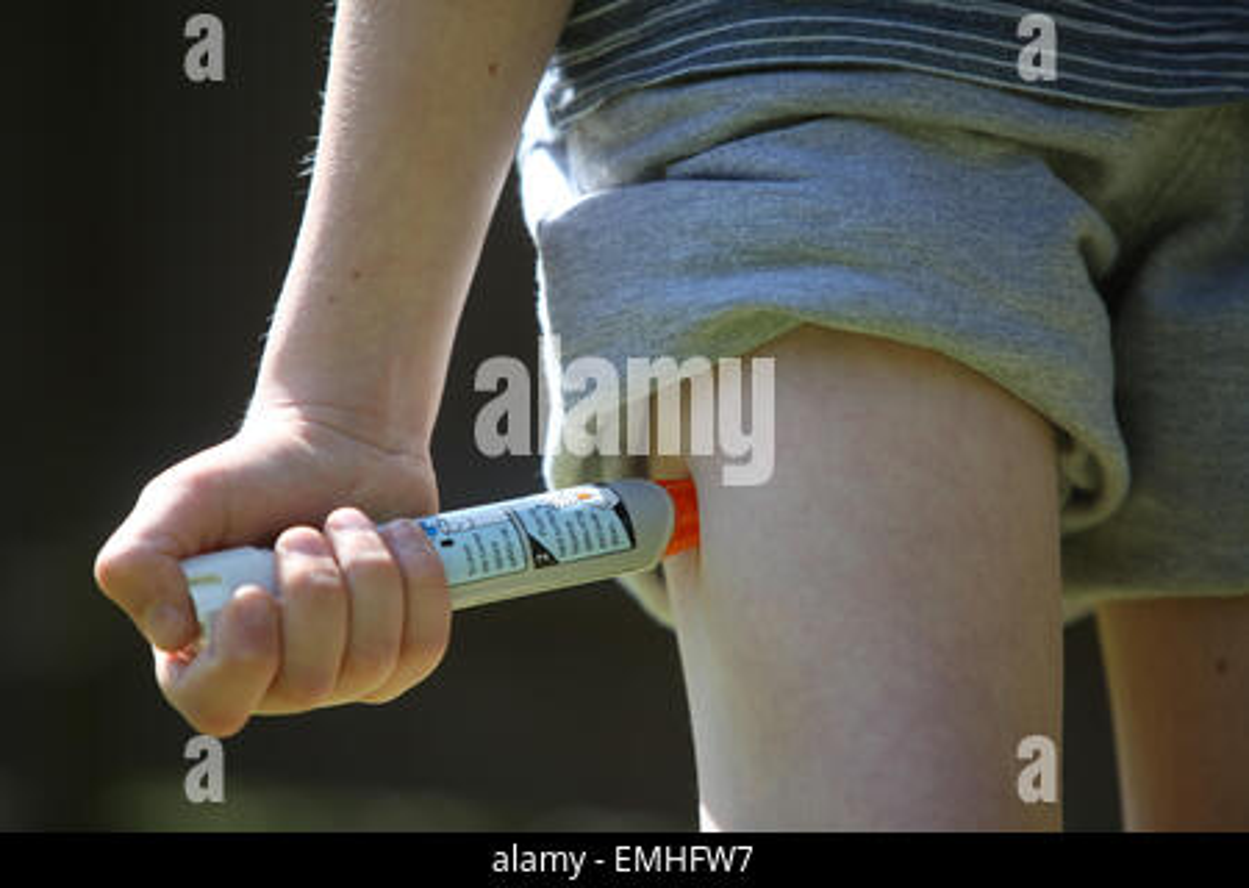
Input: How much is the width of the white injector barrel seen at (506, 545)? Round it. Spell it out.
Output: Three centimetres.
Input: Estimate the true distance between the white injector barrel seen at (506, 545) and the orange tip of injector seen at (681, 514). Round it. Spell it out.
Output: Five centimetres.
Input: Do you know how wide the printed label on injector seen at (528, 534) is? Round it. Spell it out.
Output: Two centimetres.
